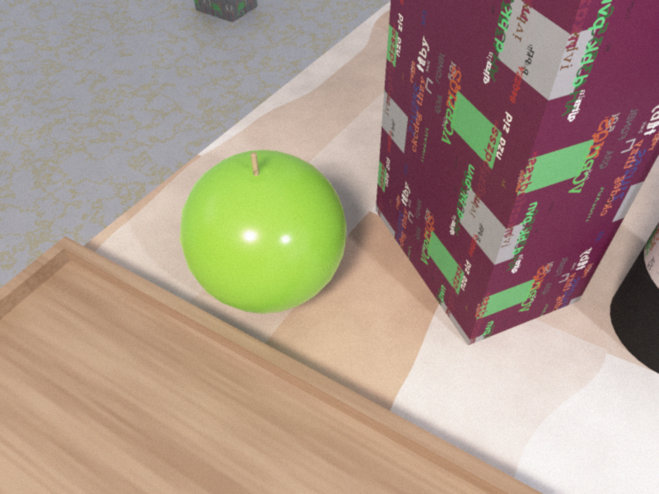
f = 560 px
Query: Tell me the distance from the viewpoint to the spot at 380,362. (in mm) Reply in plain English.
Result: Roughly 248 millimeters.
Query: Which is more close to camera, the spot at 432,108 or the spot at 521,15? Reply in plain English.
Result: Should be the spot at 521,15.
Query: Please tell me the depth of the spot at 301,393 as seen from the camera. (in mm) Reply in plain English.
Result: 236 millimeters from the camera.
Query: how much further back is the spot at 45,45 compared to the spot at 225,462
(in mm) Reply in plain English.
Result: 1830 millimeters behind.
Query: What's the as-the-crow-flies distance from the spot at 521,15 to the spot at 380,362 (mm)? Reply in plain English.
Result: Around 151 millimeters, point to point.
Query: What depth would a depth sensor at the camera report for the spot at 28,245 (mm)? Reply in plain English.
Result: Roughly 1393 millimeters.
